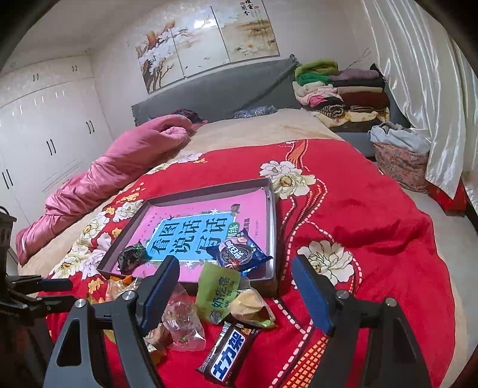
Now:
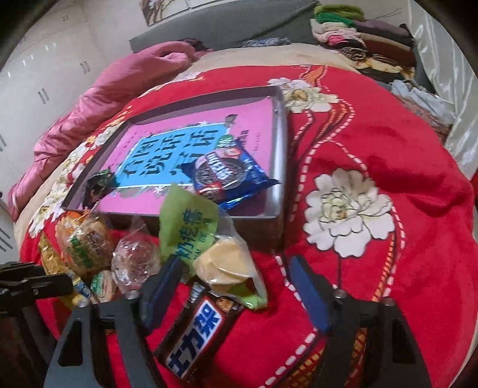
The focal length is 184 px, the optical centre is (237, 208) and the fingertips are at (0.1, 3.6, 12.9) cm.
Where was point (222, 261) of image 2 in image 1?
[246, 302]
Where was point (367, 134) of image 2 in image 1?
[335, 209]
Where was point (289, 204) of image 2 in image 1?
[280, 270]
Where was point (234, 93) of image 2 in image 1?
[235, 186]
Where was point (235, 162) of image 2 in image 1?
[244, 247]
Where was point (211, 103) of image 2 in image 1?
[218, 193]
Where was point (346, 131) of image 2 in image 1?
[319, 211]
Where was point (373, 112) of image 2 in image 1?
[342, 188]
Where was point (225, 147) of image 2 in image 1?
[236, 236]
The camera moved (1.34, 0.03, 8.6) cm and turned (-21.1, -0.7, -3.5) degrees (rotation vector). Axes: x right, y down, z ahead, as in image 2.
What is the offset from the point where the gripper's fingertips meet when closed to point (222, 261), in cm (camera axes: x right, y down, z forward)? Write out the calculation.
Match in image 1: (246, 302)
Lens distortion: too large to triangulate
Estimated depth ≈ 9.4 cm
Right of the camera = (x − centre x) × depth ÷ focal length = (222 − 237) × 9.4 ÷ 184 = -0.8 cm
Down from the camera = (y − centre y) × depth ÷ focal length = (261 − 208) × 9.4 ÷ 184 = 2.7 cm
Offset = (right, down, depth) − fingertips = (-0.8, 2.7, 9.4) − (0.1, 3.6, 12.9) = (-0.9, -0.9, -3.5) cm
Is that point where the fingertips would close? maybe
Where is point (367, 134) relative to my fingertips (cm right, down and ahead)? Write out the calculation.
Match in image 1: (335, 209)
Lens distortion: too large to triangulate
Estimated depth ≈ 15.0 cm
Right of the camera ≈ 14.2 cm
Down from the camera ≈ -8.1 cm
Offset = (right, down, depth) − fingertips = (14.2, -8.1, 15.0) − (0.1, 3.6, 12.9) = (14.1, -11.7, 2.1) cm
Is that point where the fingertips would close? no
